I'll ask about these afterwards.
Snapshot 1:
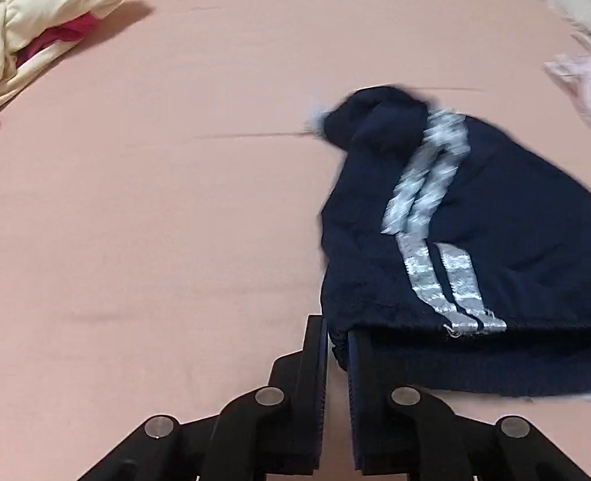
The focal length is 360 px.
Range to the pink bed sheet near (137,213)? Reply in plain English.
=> Looks like 0.201 m.
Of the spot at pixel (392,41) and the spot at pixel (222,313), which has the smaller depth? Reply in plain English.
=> Should be the spot at pixel (222,313).
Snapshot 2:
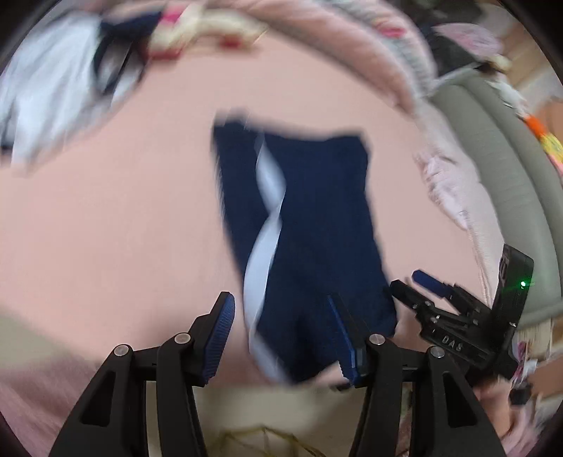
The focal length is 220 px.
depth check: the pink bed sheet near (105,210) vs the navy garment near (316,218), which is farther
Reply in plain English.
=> The navy garment, I'd say.
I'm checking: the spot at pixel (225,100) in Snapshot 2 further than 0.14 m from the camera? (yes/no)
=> Yes.
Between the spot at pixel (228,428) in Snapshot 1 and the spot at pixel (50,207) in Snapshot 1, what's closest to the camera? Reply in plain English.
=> It's the spot at pixel (228,428) in Snapshot 1.
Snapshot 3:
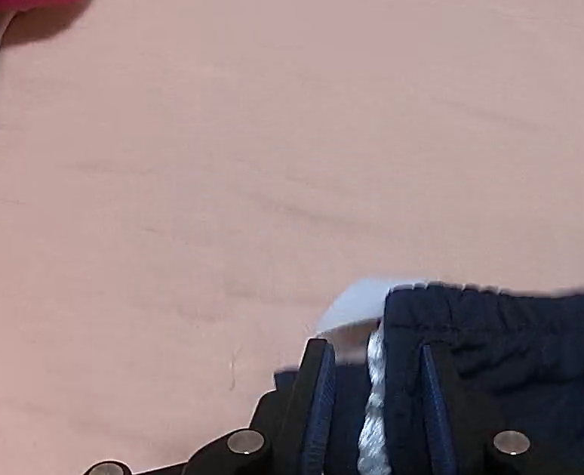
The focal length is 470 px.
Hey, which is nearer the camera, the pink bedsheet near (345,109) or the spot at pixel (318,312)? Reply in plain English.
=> The spot at pixel (318,312).
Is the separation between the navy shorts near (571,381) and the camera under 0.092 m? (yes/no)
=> No.
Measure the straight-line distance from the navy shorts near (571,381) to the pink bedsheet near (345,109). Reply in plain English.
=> About 0.147 m, straight-line.
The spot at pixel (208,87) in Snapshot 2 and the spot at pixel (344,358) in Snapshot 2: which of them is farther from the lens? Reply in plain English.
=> The spot at pixel (208,87) in Snapshot 2 lies farther out.
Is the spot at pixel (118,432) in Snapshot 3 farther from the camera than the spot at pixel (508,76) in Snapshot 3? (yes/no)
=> No.
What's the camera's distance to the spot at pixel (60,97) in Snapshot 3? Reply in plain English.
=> I'd say 0.189 m.
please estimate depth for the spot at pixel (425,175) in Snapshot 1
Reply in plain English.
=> The camera is 0.200 m from the spot at pixel (425,175) in Snapshot 1.
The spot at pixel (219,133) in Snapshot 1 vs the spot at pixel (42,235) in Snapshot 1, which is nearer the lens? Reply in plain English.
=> The spot at pixel (42,235) in Snapshot 1, by the look of it.
